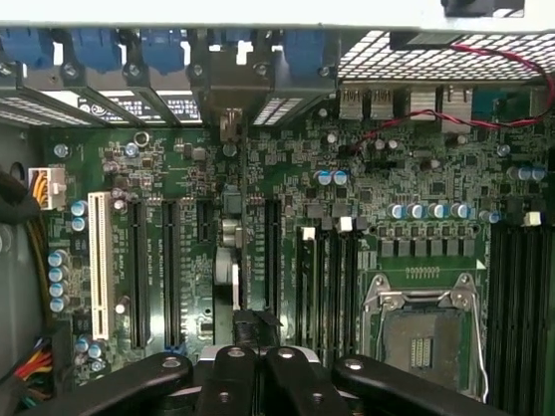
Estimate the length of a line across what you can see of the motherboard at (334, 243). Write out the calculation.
Physical size ≈ 27.4 cm
Endpoints: (49, 233), (490, 250)
Apparent size = √((490 − 49)² + (250 − 233)²) = 441 px
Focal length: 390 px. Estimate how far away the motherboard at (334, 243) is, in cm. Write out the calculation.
Depth = focal length × physical size ÷ apparent size = 390 × 27.4 ÷ 441 = 24.2 cm
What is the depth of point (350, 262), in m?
0.241
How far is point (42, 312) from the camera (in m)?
0.241
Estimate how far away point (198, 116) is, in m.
0.205
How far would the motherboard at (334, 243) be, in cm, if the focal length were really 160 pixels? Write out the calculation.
Depth = focal length × physical size ÷ apparent size = 160 × 27.4 ÷ 441 = 9.9 cm
